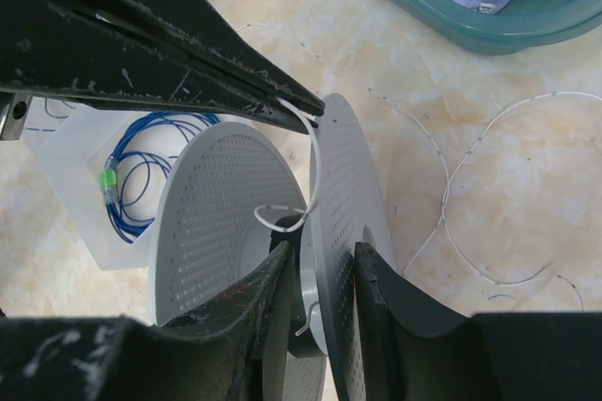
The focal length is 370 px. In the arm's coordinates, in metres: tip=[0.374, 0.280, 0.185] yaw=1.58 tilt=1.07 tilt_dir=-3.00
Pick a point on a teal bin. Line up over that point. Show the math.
Teal bin: at (549, 15)
Where the gripper would land: (326, 248)
Offset right in the image ≈ 0.117 m
Offset up in the image ≈ 0.141 m
Image right, in the arm's axes = (cos(yaw), sin(yaw)) = (cos(1.58), sin(1.58)) = (-0.009, 1.000)
Image up, in the arm's axes = (-sin(yaw), cos(yaw)) = (-1.000, -0.009)
Move = offset right · image right + offset up · image up = 0.117 · (-0.009, 1.000) + 0.141 · (-1.000, -0.009) = (-0.142, 0.116) m
New position = tip + move = (0.374, 0.280) + (-0.142, 0.116) = (0.232, 0.396) m
Length of the move = √((-0.142)² + 0.116²) = 0.183 m
Lined up before moving (within 0.02 m)? 0.183 ≥ 0.02, so no
